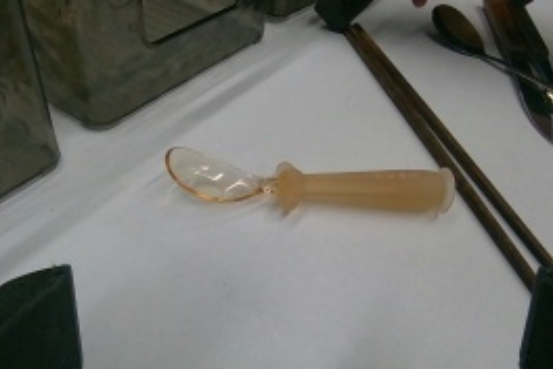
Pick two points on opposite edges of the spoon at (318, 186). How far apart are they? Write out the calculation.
Physical span ~ 13.3 cm
Edge pixels: (171, 175), (453, 197)
Apparent span = sqrt((453 - 171)**2 + (197 - 175)**2) = 283 px
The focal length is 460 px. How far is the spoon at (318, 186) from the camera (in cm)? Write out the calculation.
Depth = focal length * physical span / apparent span = 460 * 13.3 / 283 = 21.6 cm
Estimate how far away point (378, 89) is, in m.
0.286
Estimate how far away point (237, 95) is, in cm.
26.2
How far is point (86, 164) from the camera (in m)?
0.211
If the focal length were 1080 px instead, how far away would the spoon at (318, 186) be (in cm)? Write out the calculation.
Depth = focal length * physical span / apparent span = 1080 * 13.3 / 283 = 50.8 cm
